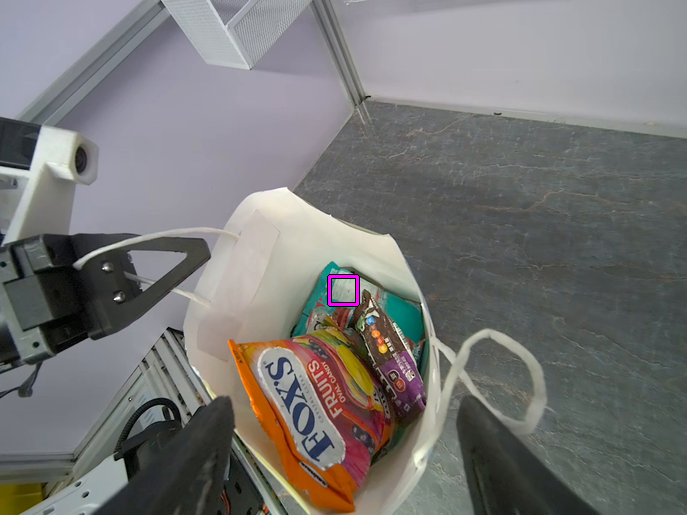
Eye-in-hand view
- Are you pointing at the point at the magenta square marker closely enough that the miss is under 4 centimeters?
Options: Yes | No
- No
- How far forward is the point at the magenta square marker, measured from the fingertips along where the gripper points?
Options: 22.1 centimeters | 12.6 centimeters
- 22.1 centimeters
